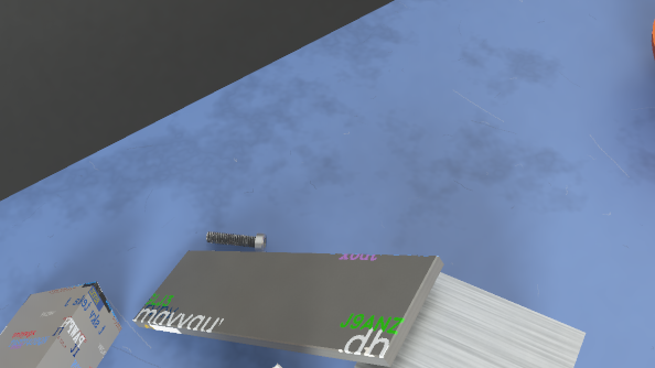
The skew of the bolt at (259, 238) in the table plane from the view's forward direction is 79 degrees.
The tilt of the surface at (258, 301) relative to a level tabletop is 33 degrees.
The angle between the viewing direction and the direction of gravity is 40 degrees.
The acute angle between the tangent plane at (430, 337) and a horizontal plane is 0 degrees.
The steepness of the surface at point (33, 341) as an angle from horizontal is 38 degrees.
